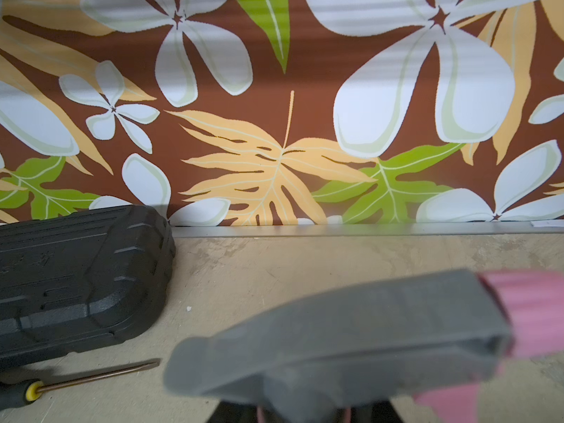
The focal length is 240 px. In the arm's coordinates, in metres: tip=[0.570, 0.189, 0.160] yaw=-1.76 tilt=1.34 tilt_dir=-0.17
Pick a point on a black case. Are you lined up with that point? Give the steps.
Black case: at (67, 279)
Where the gripper would land if lowered straight down: below the image
Offset right in the image: about -0.220 m
Offset up in the image: about 0.084 m
Image right, in the arm's axes = (cos(yaw), sin(yaw)) = (cos(-1.76), sin(-1.76)) = (-0.188, -0.982)
Image up, in the arm's axes = (-sin(yaw), cos(yaw)) = (0.982, -0.188)
Move = offset right * image right + offset up * image up = -0.220 * (-0.188, -0.982) + 0.084 * (0.982, -0.188) = (0.124, 0.200) m
Target = tip + move = (0.570, 0.189) + (0.124, 0.200) = (0.694, 0.389) m
Distance to move = sqrt(0.124^2 + 0.200^2) = 0.235 m
Lined up (within 0.02 m)? 0.235 >= 0.02, so no
